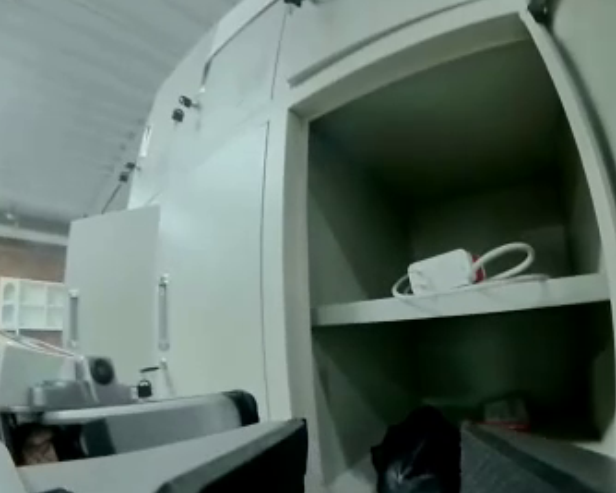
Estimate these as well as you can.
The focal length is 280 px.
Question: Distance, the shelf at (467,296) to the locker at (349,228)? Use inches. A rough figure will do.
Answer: Straight line: 9 inches.

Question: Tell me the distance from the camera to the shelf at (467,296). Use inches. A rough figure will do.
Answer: 8 inches.

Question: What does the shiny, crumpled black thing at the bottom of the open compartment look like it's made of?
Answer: Thin black plastic

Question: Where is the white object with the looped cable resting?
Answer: It is resting on the shelf inside the open cabinet.

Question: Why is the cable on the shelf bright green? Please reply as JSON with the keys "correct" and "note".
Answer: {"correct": false, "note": "The cable on the shelf is white, not bright green."}

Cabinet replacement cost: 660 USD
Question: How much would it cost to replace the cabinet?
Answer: Replacing the cabinet would cost 660 USD.

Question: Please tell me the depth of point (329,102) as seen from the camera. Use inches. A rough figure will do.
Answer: 11 inches from the camera.

